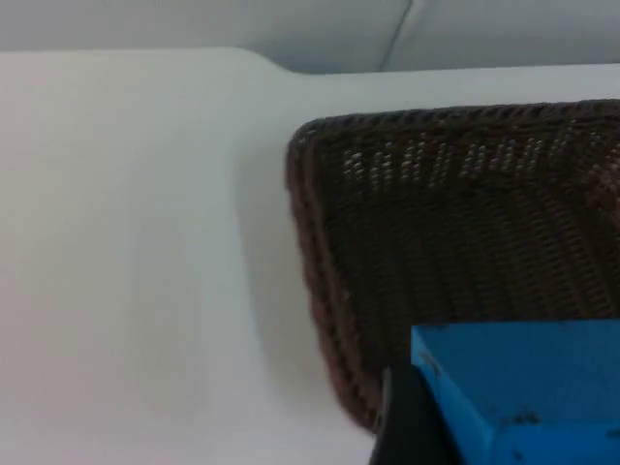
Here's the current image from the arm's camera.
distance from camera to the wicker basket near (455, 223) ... 42.1 centimetres
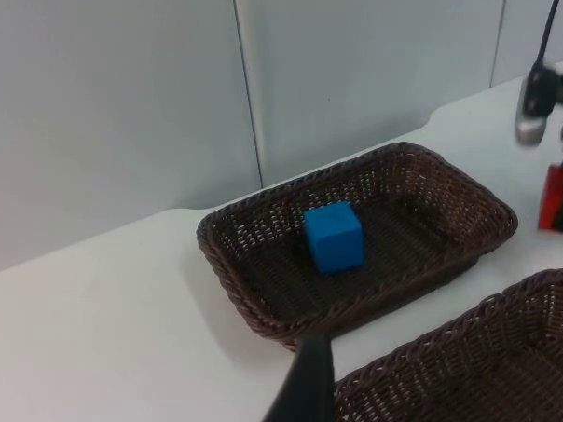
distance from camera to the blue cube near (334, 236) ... 56.8 centimetres
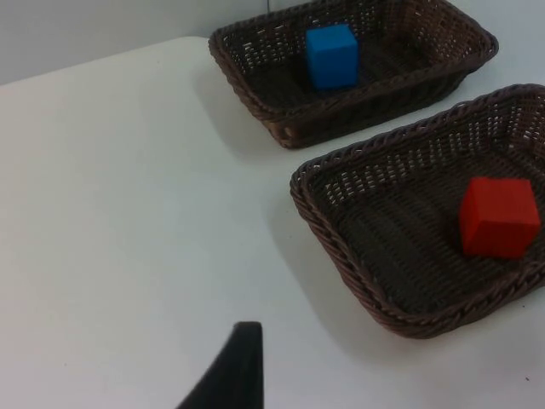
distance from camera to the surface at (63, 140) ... 61.0 centimetres
